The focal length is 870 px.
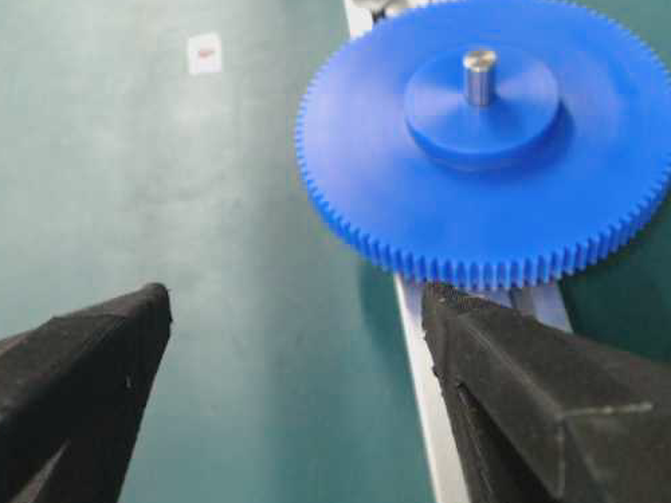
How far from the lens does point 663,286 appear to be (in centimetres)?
35.1

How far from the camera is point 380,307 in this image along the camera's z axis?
36.3cm

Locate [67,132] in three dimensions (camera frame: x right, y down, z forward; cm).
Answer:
(-14.1, -6.3, 45.6)

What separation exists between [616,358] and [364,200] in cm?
22.7

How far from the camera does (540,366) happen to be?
0.10m

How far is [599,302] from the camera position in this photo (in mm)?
350

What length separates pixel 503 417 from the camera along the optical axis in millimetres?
109

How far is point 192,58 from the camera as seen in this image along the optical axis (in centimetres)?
47.7

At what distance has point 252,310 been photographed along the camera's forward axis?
1.219 feet

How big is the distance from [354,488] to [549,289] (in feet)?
0.34

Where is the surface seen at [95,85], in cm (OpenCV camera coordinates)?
(-13.1, -9.1, 47.5)

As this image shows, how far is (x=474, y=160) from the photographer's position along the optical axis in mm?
328

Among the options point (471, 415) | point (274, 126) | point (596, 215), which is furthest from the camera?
point (274, 126)

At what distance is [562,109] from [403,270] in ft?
0.30

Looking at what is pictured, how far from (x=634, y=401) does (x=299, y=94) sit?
1.217ft

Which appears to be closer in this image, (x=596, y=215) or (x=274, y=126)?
(x=596, y=215)

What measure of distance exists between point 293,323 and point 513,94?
127 millimetres

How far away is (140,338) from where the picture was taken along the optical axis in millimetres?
136

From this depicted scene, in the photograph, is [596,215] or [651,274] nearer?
[596,215]

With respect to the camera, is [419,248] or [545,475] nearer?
[545,475]

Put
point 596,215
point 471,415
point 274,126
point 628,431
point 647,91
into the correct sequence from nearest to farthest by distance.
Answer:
point 628,431, point 471,415, point 596,215, point 647,91, point 274,126

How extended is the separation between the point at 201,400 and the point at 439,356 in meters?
0.22

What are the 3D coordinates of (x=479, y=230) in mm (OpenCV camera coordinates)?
(52, -8, 317)
